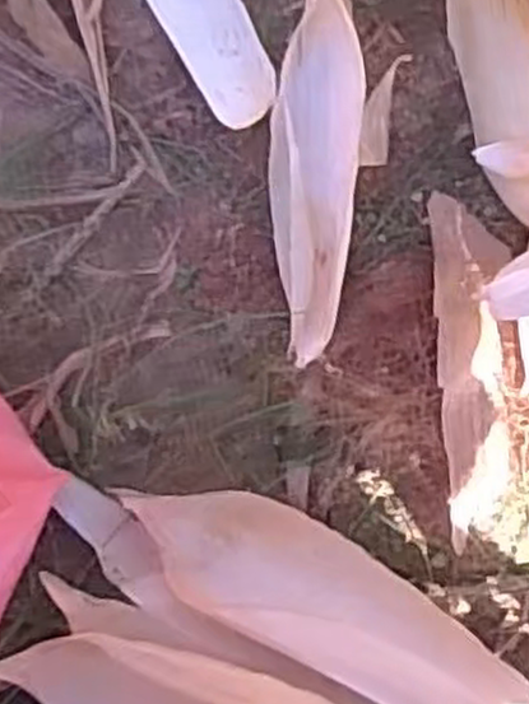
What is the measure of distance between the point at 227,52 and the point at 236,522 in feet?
0.973

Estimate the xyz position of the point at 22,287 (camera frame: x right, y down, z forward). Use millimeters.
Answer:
(-147, -41, 623)

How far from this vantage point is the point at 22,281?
62.2 cm

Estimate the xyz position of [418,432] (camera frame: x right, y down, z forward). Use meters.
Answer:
(0.096, 0.049, 0.600)

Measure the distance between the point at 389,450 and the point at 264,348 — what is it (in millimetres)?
104

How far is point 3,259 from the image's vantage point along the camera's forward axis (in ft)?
2.022

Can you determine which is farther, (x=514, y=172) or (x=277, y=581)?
(x=277, y=581)

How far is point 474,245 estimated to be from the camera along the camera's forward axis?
0.601 metres

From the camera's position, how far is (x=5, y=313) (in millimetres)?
629

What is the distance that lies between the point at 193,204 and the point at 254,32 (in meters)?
0.113

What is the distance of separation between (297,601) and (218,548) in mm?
59

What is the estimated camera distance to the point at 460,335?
0.593 metres

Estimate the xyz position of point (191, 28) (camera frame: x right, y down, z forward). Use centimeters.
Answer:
(-4.4, -19.9, 59.7)

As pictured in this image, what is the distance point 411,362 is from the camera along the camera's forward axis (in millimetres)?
596

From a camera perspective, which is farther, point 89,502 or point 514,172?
point 89,502

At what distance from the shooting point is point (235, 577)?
62.0 cm

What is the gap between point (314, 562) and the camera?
0.640 m

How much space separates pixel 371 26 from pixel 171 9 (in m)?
0.123

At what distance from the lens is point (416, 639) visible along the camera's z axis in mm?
614

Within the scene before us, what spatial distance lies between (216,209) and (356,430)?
0.540ft

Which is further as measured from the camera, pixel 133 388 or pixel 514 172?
pixel 133 388
